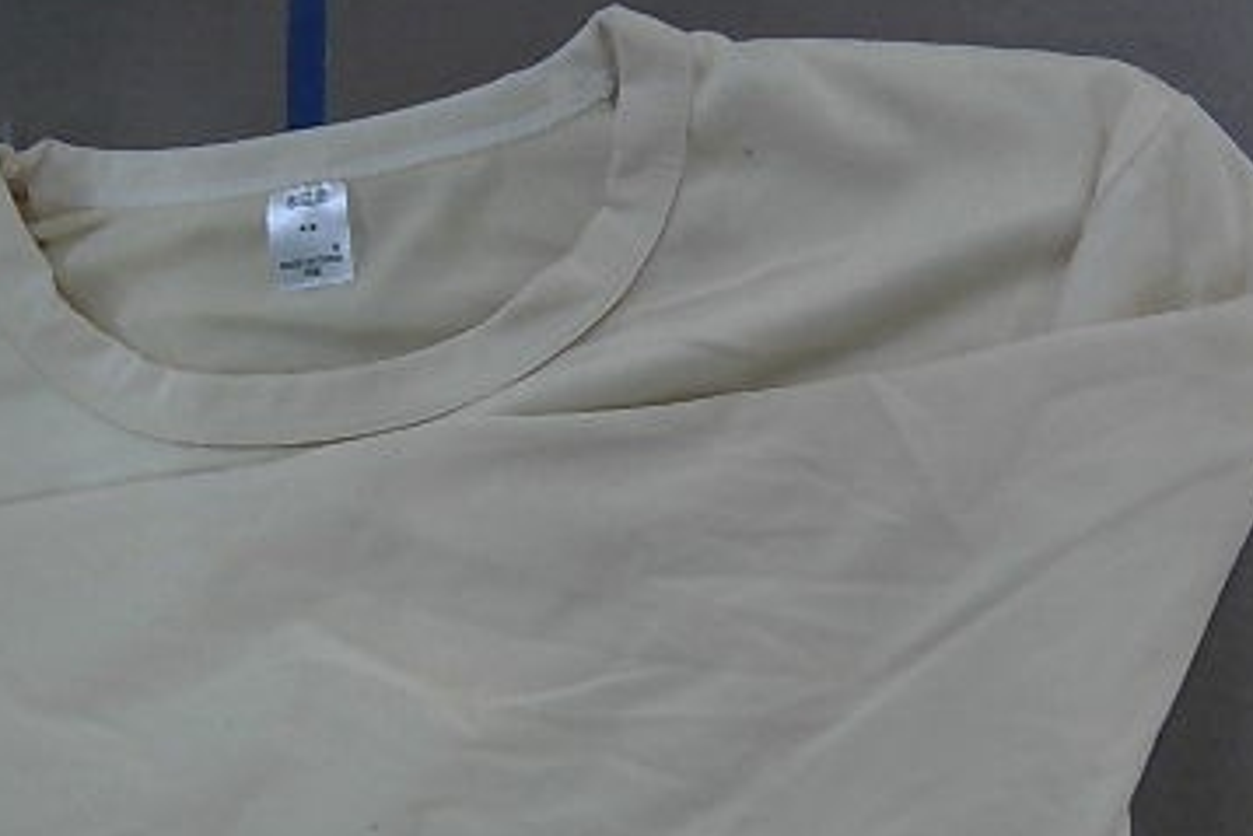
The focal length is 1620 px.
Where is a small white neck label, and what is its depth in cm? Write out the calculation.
Pixel: (309, 218)
Opposite edges: (303, 188), (313, 289)
Apparent span = √((313 − 303)² + (289 − 188)²) = 101 px
True span ≈ 2.6 cm
Depth = focal length × true span ÷ apparent span = 1620 × 2.6 ÷ 101 = 41.7 cm
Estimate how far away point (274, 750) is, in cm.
37.7
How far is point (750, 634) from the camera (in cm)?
35.7
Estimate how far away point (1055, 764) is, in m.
0.32
